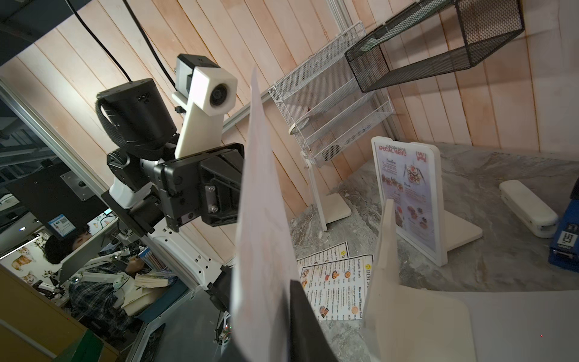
Which has more distance from the camera: point (419, 153) or point (279, 68)?

point (279, 68)

Which has more distance from the camera: point (438, 334) or point (196, 186)?

point (438, 334)

Which has more distance from the camera: point (110, 177) or point (154, 127)?

point (110, 177)

Estimate how far point (279, 68) lies from point (196, 186) in the physical scene. Report lengths in centimeters. Number only.

68.6

Please report the distance between the lens and point (109, 75). Report lengths in centimeters. Number only.

67.9

